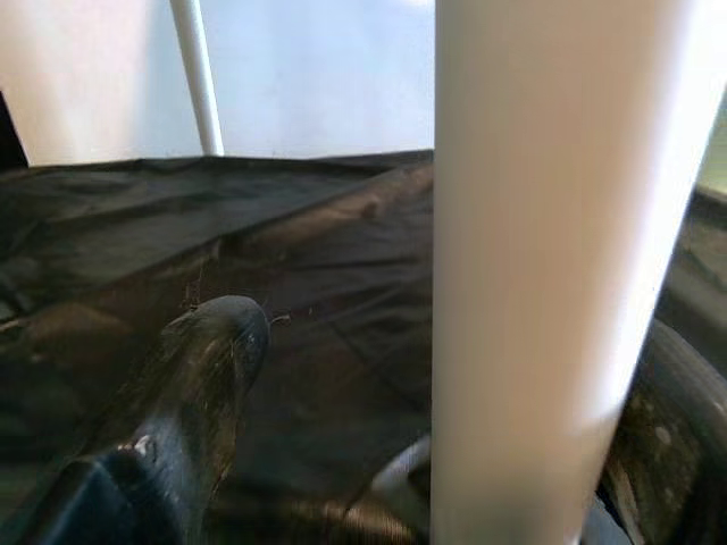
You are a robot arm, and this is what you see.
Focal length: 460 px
From pixel (459, 283), how far is pixel (181, 503) (mm)? Return JSON. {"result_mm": 49}
Which object, pixel (178, 378) or pixel (111, 18), has more distance to the camera? Return JSON. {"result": "pixel (111, 18)"}
From the camera, how far is pixel (610, 454) (mm)? Return JSON. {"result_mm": 72}
Range to pixel (543, 411) (mm)? Return JSON. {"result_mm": 63}
I want to know how far pixel (454, 497) is from pixel (111, 18). (in mm) Return JSON. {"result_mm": 673}
Camera distance of pixel (459, 283) (mm)? Return JSON. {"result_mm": 63}
Distance of pixel (181, 503) from the lens (mm)? Return JSON. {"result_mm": 63}
